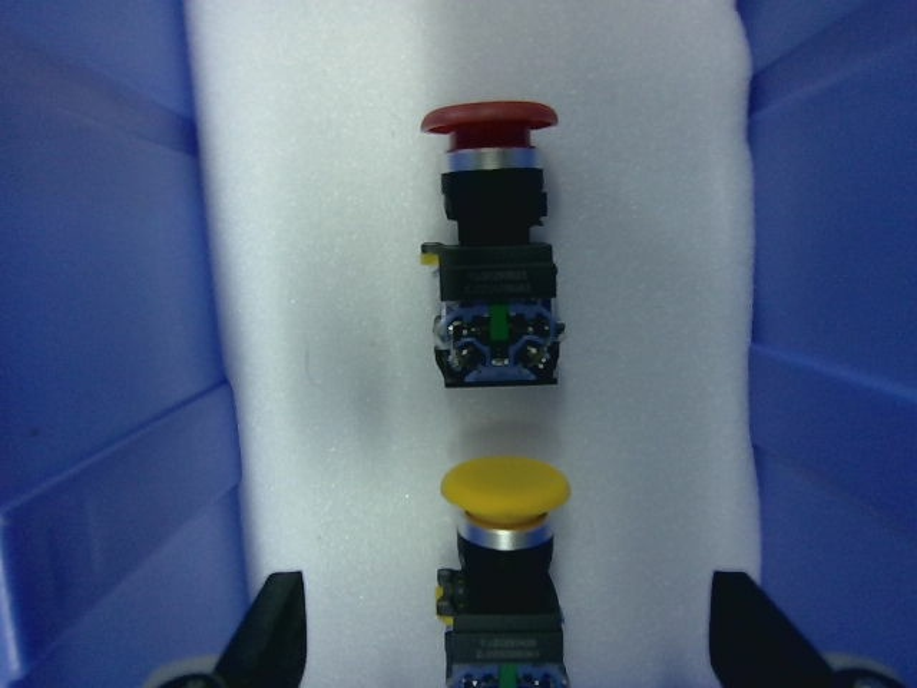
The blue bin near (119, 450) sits 9.7 centimeters from the gripper's fingertips.
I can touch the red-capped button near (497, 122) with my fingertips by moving 0.3 centimeters to the left, 11.4 centimeters up and 2.9 centimeters forward.
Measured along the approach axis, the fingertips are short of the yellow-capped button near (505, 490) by 3.8 centimeters.
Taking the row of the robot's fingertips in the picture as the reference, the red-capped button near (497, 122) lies above it.
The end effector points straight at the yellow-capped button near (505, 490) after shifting 0.0 centimeters to the left and 1.0 centimeters up.
